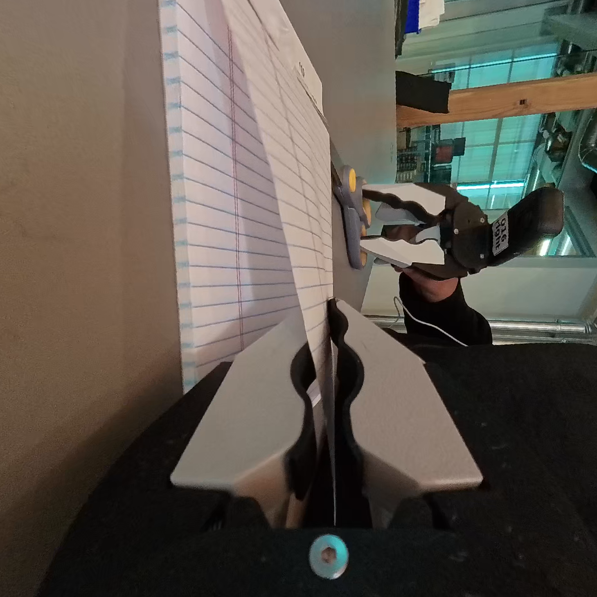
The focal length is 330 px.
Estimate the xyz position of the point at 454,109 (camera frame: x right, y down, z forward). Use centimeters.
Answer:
(118.8, -139.6, 251.3)

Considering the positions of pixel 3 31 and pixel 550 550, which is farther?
pixel 3 31

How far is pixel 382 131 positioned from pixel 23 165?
0.489 metres

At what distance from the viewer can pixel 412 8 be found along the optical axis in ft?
6.497

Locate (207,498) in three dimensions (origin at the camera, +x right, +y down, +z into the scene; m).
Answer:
(-0.017, 0.038, 0.060)

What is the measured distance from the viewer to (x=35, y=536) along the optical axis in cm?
7.0

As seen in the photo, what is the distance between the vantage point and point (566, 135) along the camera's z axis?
4.483 m

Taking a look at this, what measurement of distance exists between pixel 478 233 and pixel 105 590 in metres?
0.393

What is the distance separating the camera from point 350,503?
21.2 cm

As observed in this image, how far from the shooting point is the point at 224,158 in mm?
127

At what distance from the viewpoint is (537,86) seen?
2.275 metres

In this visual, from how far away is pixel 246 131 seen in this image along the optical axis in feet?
0.461

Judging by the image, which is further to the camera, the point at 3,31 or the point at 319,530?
the point at 3,31

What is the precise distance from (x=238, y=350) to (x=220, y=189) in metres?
0.059

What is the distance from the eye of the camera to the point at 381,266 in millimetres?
3371

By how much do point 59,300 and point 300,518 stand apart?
0.631 feet

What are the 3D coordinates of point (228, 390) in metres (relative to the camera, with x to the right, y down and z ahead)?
(-0.018, 0.025, 0.086)

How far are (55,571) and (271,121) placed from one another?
161 mm

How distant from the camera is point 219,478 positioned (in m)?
0.063

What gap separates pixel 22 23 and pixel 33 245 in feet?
0.132
